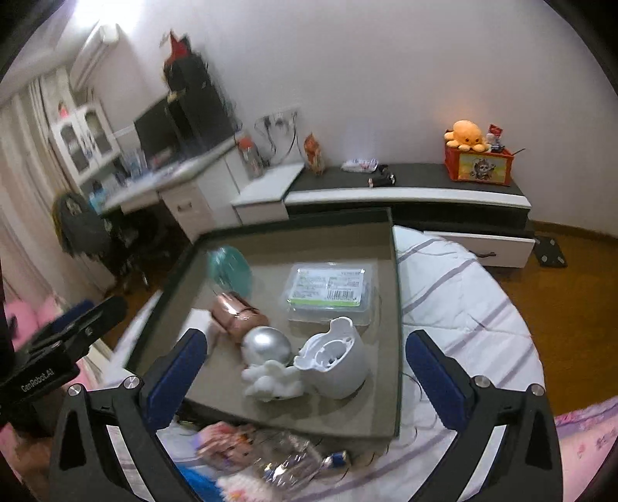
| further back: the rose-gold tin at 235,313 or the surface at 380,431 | rose-gold tin at 235,313 |
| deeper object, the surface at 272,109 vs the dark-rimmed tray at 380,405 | surface at 272,109 |
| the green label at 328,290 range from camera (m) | 0.229 |
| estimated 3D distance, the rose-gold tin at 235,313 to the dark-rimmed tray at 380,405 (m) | 0.160 |
